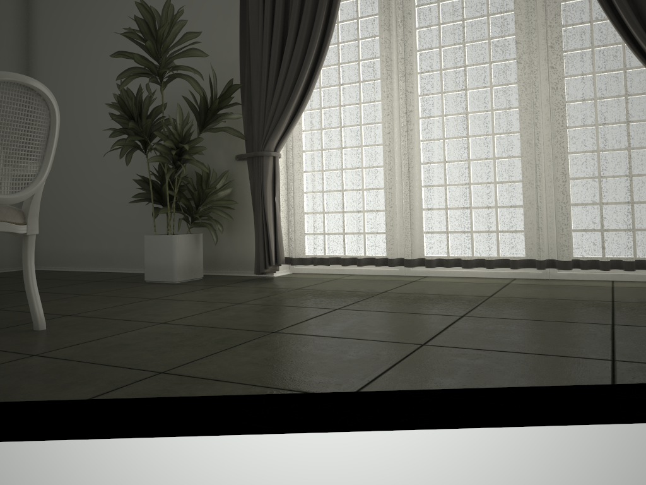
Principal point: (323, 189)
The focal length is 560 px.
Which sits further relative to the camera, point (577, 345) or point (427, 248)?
point (427, 248)

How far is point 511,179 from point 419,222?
685 mm

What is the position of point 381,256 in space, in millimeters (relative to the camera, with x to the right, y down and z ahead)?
(414, 465, 3914)

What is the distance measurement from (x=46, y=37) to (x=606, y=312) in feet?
18.6

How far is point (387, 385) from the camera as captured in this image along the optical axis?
1.48 meters

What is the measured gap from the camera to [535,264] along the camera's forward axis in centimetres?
347

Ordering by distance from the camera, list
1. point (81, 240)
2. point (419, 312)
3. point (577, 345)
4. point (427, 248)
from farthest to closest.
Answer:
point (81, 240) > point (427, 248) > point (419, 312) > point (577, 345)

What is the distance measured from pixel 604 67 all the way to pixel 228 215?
109 inches

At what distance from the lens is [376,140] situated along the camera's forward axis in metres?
3.92

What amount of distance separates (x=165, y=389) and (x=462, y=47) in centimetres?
292

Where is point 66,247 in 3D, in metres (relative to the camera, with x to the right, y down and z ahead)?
(-2.53, 0.57, 5.50)

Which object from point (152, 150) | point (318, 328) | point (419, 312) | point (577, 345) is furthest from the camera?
point (152, 150)

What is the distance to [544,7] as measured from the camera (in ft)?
11.5

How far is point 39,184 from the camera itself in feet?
7.85

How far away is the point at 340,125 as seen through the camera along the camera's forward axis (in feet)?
13.3

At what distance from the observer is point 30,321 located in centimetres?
264

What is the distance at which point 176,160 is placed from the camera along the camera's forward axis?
4052mm

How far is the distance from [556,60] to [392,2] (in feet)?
3.92

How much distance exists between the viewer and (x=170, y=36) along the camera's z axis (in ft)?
13.4

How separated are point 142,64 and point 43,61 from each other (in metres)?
2.51

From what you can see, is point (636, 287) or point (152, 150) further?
point (152, 150)

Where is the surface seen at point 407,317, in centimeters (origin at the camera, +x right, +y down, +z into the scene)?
(37, 56, 246)

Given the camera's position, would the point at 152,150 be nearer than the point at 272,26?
No
